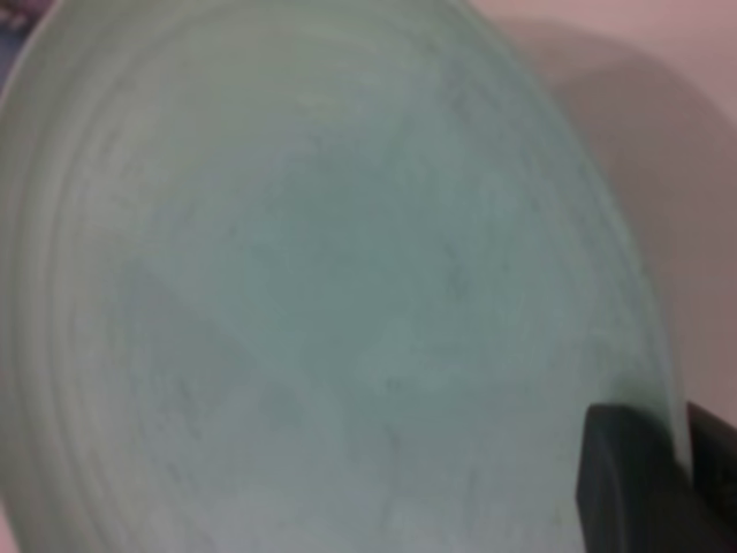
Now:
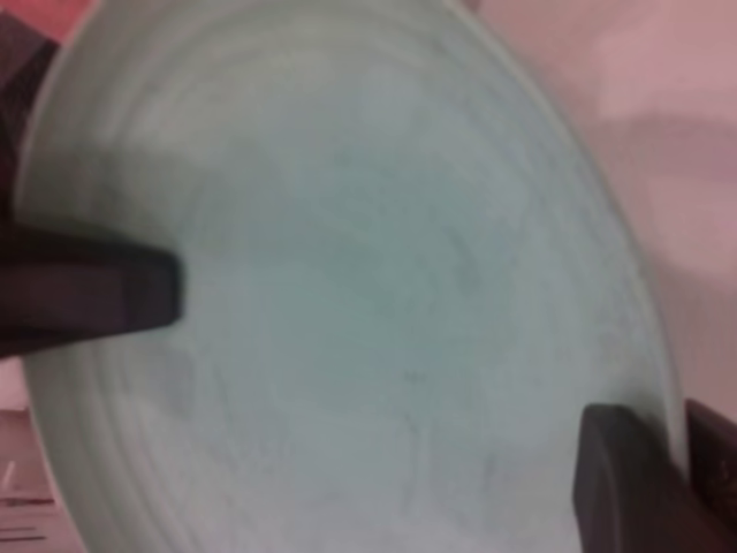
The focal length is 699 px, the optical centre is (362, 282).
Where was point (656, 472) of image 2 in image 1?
on the gripper
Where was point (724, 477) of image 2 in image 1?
on the gripper
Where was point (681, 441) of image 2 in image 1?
on the gripper
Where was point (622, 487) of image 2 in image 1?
on the gripper
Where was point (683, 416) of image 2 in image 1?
on the gripper
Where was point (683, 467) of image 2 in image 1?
on the gripper
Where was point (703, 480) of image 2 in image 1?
on the gripper
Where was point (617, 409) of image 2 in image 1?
on the gripper
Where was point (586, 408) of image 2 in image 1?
on the gripper
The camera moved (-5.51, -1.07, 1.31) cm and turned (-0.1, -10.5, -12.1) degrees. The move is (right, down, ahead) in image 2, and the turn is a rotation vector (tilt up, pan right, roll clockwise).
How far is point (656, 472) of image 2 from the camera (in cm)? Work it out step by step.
Same point in image 1: it moves with the camera, so can't triangulate
Depth by eye ≈ 10.0 cm
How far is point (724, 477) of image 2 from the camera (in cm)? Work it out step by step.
Same point in image 1: it moves with the camera, so can't triangulate
Depth by eye ≈ 10.7 cm
